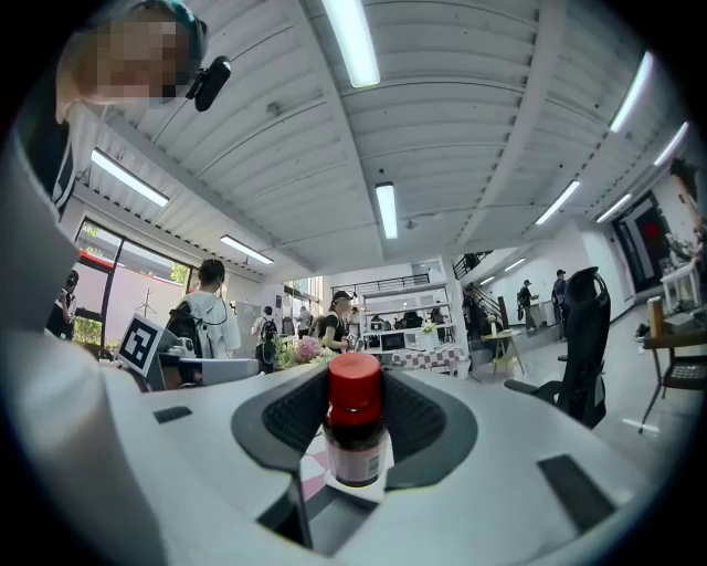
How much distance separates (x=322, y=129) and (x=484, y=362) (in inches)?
192.26

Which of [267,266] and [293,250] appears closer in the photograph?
[293,250]

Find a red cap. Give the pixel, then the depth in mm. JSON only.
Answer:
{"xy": [355, 379], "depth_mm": 86}

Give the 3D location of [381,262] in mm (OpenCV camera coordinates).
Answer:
(732, -425, 4201)

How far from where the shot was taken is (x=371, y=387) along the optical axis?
0.291 ft

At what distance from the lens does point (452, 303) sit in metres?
3.360

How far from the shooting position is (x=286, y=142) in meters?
1.378

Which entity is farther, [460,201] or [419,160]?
[460,201]

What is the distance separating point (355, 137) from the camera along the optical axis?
1.428m

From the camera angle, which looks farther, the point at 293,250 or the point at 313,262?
the point at 313,262

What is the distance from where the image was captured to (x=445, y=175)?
188.6 cm

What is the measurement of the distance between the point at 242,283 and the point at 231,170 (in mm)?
3557

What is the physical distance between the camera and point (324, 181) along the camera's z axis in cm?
197.7

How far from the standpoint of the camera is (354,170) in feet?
5.418

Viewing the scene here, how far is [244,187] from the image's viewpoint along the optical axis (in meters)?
1.838

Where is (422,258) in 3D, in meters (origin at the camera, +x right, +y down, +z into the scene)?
(1.713, -0.519, 3.913)

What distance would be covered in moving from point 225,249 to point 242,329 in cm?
198.7

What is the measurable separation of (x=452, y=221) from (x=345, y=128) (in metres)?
2.699
